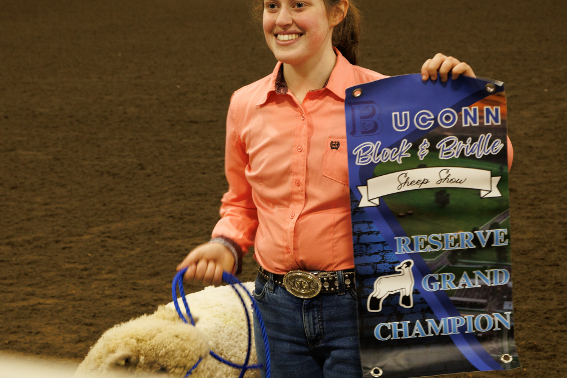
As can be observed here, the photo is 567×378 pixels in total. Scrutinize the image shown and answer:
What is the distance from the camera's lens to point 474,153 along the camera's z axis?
6.04ft

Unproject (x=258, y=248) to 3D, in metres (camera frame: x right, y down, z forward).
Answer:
(-0.07, 0.16, 2.15)

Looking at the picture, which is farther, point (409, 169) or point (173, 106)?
point (173, 106)

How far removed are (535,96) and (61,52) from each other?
25.1 ft

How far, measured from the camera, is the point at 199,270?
2136mm

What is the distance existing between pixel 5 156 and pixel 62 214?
1.86 metres

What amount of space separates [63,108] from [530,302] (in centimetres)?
639

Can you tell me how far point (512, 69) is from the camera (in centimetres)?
1034

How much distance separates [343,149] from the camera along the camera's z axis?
6.56 ft

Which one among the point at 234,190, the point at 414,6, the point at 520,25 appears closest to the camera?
the point at 234,190

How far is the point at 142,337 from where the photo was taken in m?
2.35

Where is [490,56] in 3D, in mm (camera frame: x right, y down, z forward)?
(2941, -1882, 11047)

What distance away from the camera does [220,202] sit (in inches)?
240

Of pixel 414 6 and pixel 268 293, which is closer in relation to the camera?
pixel 268 293

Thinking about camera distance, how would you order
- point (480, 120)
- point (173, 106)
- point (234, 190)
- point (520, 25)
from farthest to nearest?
point (520, 25)
point (173, 106)
point (234, 190)
point (480, 120)

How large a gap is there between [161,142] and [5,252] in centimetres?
282

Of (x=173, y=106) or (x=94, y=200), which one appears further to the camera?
(x=173, y=106)

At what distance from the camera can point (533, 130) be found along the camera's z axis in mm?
7694

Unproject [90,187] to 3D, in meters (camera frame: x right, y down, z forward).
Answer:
(-1.61, -0.01, 6.35)

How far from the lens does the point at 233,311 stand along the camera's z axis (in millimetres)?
2873

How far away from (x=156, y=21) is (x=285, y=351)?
47.6 feet

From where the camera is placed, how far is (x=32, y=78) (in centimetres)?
1070

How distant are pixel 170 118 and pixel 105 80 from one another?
2.40m
